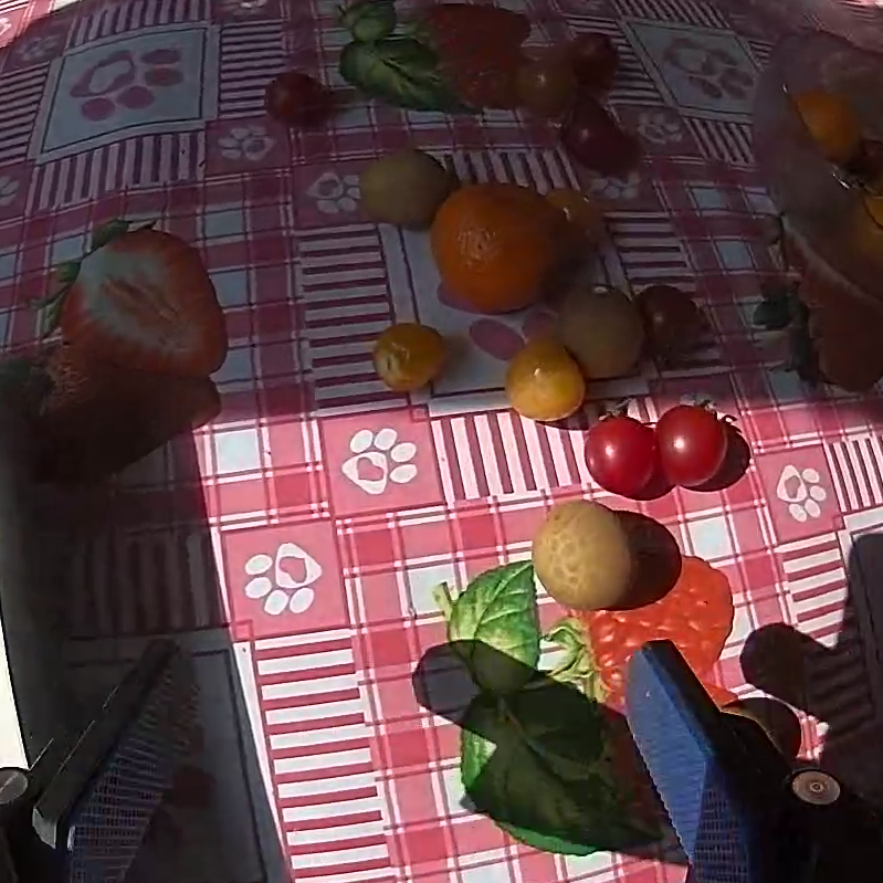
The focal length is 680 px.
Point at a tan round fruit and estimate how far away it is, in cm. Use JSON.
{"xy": [584, 563], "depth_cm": 15.4}
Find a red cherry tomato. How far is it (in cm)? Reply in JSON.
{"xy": [621, 453], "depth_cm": 17.4}
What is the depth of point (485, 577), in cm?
17.5
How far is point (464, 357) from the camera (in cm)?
19.5
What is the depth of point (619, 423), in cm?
17.5
